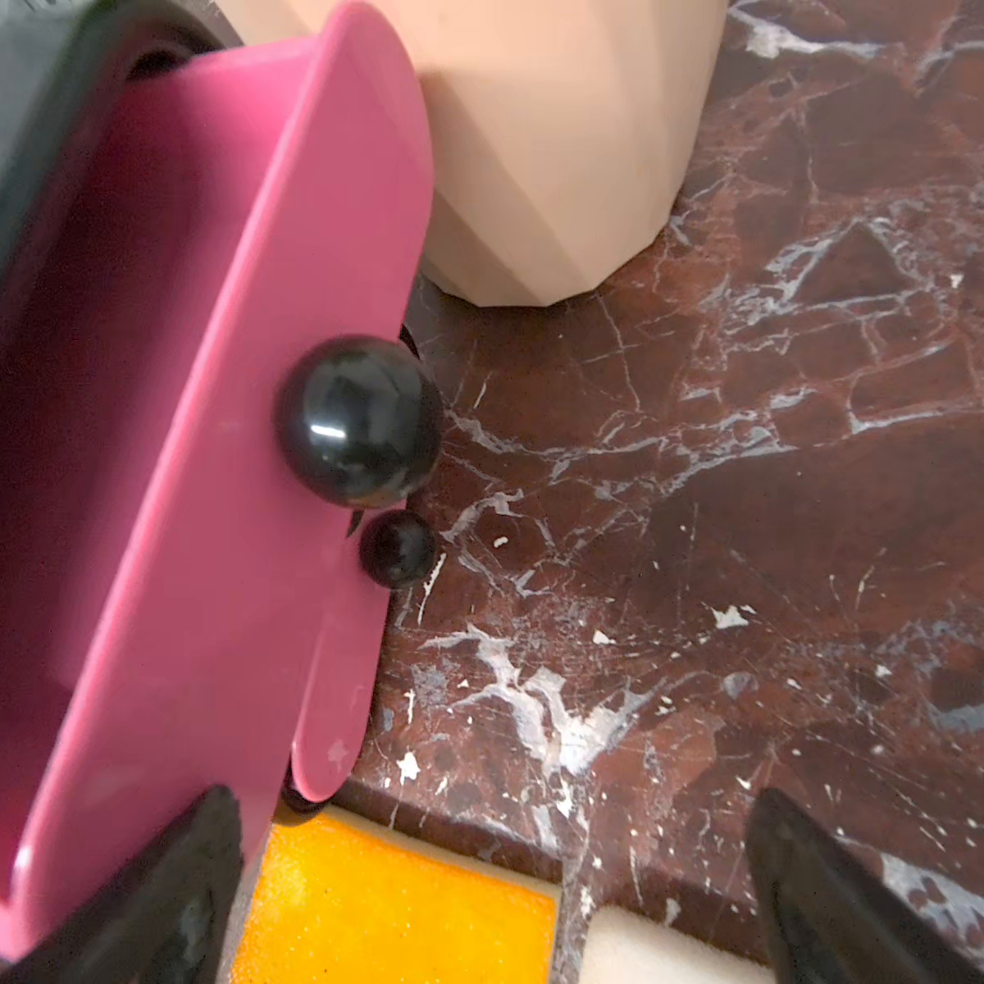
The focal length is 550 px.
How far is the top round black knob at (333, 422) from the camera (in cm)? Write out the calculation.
Actual size ≈ 3.1 cm
Edges: (275, 422), (441, 422)
Apparent size = 441 - 275 = 166 px
Distance from the camera = focal length · actual size / apparent size = 550 · 3.1 / 166 = 10.3 cm
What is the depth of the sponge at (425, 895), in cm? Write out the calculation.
Actual size ≈ 11.7 cm
Edges: (253, 895), (558, 895)
Apparent size = 558 - 253 = 305 px
Distance from the camera = focal length · actual size / apparent size = 550 · 11.7 / 305 = 21.1 cm
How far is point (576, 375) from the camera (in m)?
0.265
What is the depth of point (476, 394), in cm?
27.6
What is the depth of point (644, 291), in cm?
27.1
